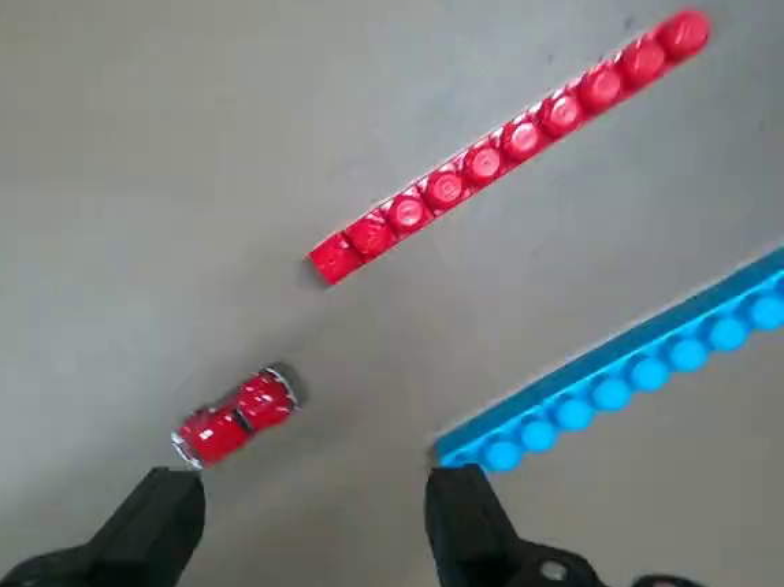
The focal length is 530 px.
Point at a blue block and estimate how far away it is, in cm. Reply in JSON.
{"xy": [719, 319], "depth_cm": 39.2}
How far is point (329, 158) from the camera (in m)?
0.423
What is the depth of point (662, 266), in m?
0.429
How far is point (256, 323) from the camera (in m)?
0.455
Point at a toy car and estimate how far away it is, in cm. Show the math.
Pixel: (223, 426)
Edges: (179, 453), (298, 379)
Apparent size = √((298 - 179)² + (453 - 379)²) = 140 px
True size ≈ 12.2 cm
Depth = focal length · true size / apparent size = 530 · 12.2 / 140 = 46.2 cm
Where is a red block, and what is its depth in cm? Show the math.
Pixel: (335, 259)
Edges: (318, 271), (351, 247)
Apparent size = √((351 - 318)² + (271 - 247)²) = 41 px
True size ≈ 3.1 cm
Depth = focal length · true size / apparent size = 530 · 3.1 / 41 = 40.1 cm
